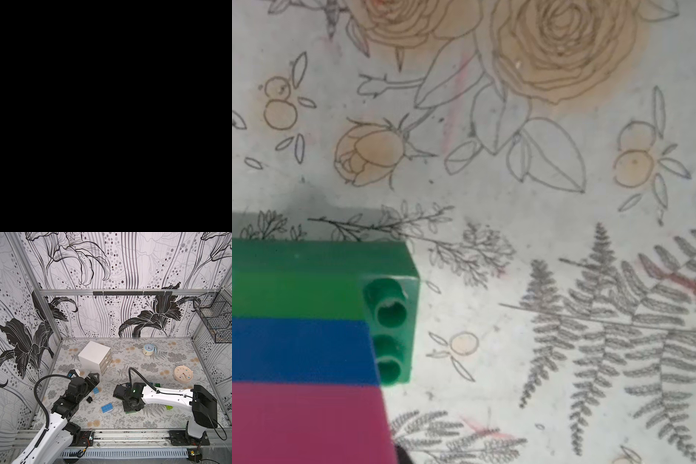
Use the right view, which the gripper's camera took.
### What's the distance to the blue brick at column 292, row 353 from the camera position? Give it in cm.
About 9.0cm.

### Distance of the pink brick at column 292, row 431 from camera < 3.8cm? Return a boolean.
False

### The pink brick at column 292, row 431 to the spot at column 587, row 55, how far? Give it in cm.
About 11.3cm.

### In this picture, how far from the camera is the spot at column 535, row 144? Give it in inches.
About 5.8in.

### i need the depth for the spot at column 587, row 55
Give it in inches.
About 5.6in.

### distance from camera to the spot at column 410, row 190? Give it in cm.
About 14.2cm.

